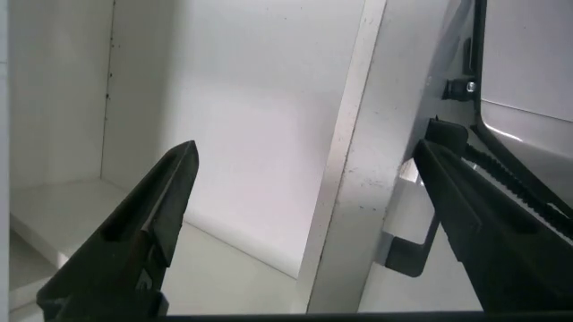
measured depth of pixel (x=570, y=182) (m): 0.319
